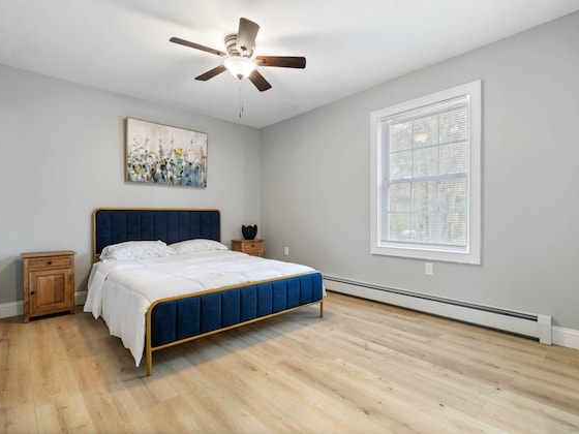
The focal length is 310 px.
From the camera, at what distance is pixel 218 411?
1.71 m

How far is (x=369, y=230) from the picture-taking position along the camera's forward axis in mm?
3831

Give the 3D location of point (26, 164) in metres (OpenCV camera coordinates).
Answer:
(-2.86, -0.57, 3.44)

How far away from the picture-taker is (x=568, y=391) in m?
1.82

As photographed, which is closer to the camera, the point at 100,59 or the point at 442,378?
the point at 442,378

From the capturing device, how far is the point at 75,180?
3.74 m

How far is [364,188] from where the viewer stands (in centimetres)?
389

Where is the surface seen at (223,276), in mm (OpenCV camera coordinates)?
(-559, 509, 2652)

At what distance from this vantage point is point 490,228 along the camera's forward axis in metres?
2.82

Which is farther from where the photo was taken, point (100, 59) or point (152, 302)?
point (100, 59)

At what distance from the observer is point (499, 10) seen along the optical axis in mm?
2345

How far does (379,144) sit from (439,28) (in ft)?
4.53

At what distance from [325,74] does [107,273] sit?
3.06m

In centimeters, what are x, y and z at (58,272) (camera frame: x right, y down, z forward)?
(-242, 58, 330)

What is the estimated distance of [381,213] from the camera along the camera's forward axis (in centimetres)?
375

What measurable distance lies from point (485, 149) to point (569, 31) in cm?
103

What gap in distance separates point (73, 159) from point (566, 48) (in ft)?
16.4

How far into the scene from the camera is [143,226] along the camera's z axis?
4.17m

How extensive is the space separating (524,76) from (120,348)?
13.5 feet

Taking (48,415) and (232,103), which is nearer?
(48,415)

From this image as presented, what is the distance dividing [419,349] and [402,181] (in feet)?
6.22

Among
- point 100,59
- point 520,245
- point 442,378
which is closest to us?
point 442,378

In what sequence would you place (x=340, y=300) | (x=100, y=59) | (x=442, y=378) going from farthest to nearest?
(x=340, y=300) → (x=100, y=59) → (x=442, y=378)
